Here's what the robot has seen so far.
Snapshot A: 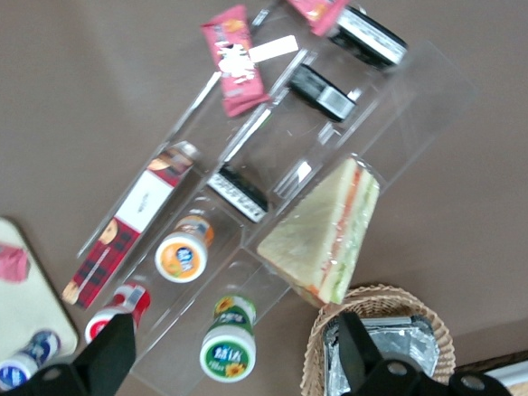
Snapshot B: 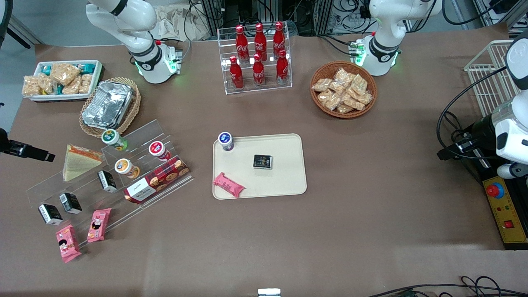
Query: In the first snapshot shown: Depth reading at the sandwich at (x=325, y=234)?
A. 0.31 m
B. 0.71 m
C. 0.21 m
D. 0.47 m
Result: A
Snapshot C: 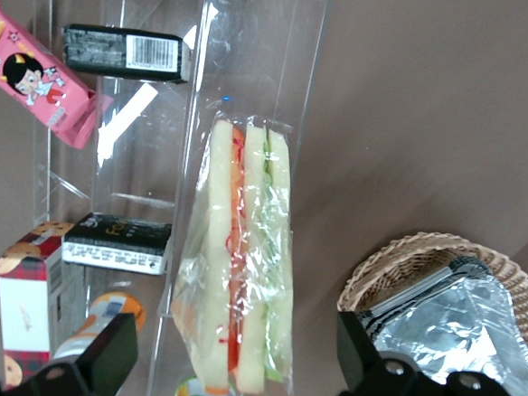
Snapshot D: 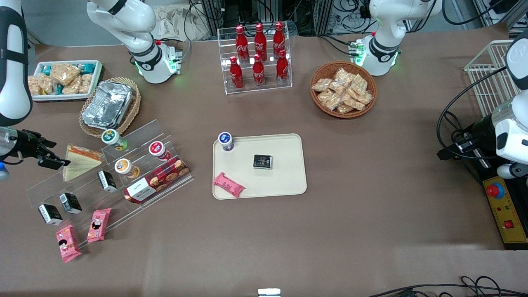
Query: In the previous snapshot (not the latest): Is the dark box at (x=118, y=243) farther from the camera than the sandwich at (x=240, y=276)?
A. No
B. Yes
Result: B
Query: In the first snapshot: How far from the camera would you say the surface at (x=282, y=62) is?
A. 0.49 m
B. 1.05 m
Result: A
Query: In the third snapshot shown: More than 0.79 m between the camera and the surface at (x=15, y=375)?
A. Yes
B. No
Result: B
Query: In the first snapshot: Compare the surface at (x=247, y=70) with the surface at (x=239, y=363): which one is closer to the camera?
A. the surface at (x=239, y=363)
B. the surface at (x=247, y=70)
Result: A
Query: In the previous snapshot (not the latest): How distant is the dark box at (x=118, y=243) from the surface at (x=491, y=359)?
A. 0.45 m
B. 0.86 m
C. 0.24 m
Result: A
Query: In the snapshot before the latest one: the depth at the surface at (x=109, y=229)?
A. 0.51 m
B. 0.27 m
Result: B
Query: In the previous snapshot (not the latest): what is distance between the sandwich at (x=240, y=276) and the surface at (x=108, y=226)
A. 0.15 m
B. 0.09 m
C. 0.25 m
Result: A
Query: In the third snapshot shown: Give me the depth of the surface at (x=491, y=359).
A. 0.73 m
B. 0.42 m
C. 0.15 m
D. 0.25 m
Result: B
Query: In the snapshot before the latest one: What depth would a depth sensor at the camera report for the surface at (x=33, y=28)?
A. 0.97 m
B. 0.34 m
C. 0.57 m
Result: B
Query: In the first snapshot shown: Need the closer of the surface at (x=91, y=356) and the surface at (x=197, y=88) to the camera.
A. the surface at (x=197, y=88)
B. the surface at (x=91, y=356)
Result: B
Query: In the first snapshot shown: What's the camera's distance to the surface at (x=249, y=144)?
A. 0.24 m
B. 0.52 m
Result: B
